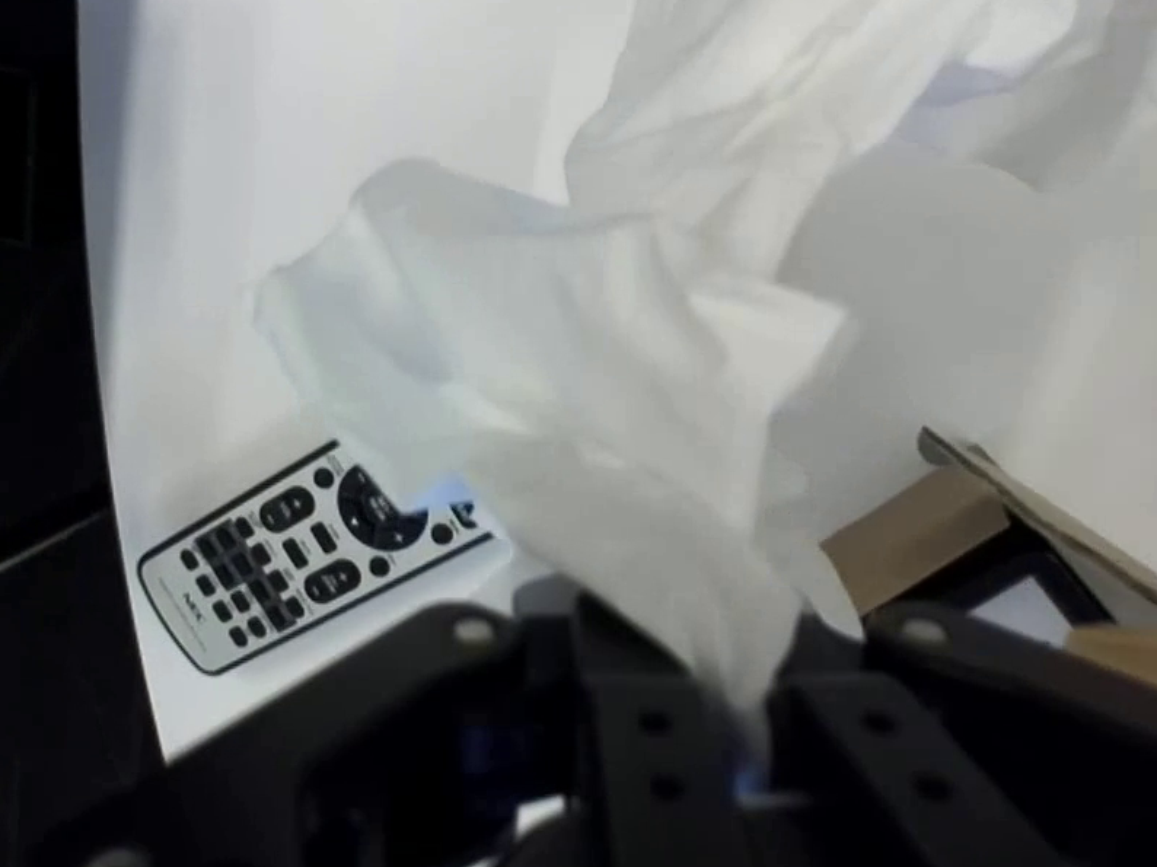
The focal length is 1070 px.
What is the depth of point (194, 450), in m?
0.374
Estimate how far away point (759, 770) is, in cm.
10.8
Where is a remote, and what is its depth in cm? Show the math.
Location: (309, 545)
Opposite edges: (274, 475), (342, 611)
Apparent size = sqrt((342 - 274)^2 + (611 - 475)^2) = 152 px
Real size ≈ 4.9 cm
Distance from the camera = focal length * real size / apparent size = 1070 * 4.9 / 152 = 34.5 cm
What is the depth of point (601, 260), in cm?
13.9
